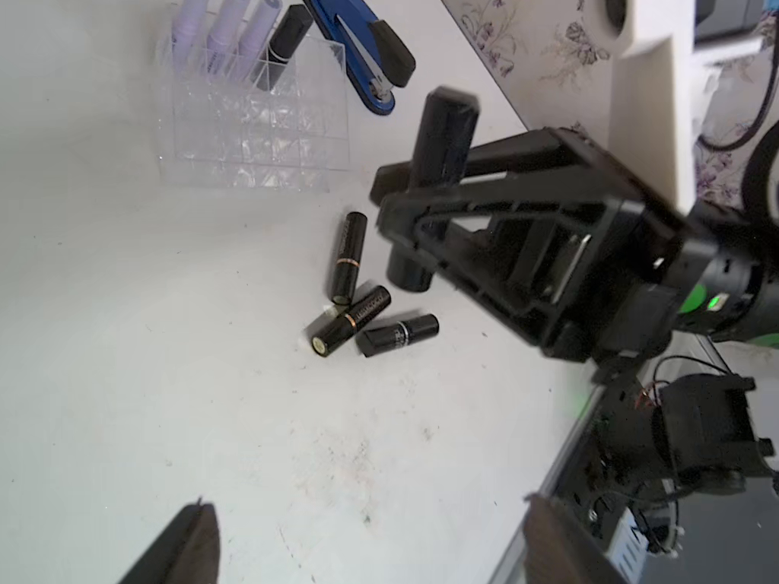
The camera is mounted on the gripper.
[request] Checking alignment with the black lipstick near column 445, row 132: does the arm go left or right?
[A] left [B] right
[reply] [B] right
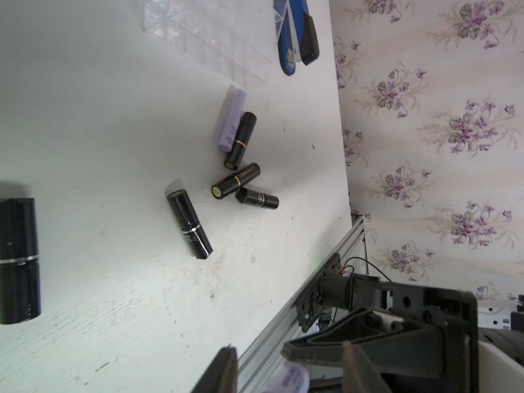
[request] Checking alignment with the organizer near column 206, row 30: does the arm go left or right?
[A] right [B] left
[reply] [B] left
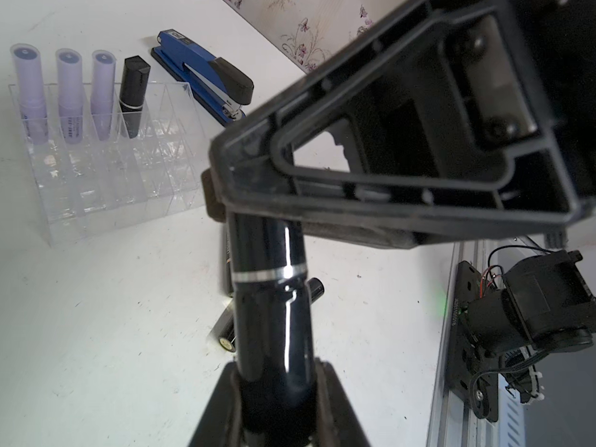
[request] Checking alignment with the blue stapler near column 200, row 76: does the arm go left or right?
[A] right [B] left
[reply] [B] left
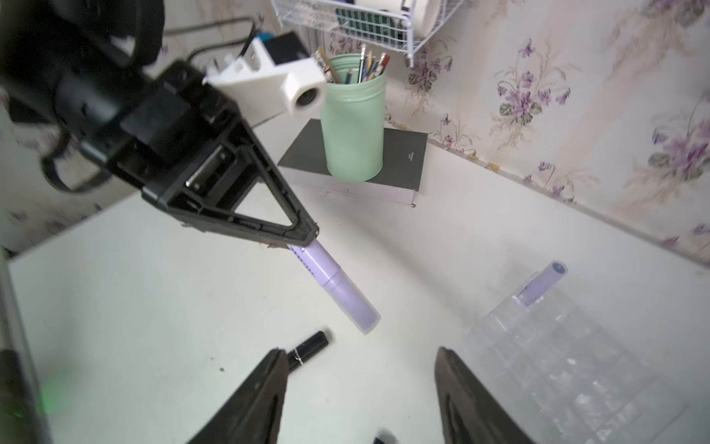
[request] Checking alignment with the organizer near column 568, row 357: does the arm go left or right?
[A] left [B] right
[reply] [B] right
